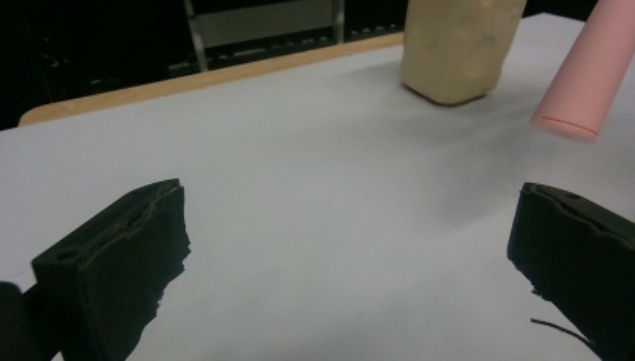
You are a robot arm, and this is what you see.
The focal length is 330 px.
Identify the one closer to the camera: the spot at pixel column 605, row 37 or the spot at pixel column 608, row 163.
=> spot at pixel column 605, row 37
how much further back is the spot at pixel column 37, row 26 compared to the spot at pixel column 333, row 311
Give it in cm.
=> 122.0
If I'm looking through this camera, how far away is the spot at pixel column 387, row 231 in cm?
=> 21.4
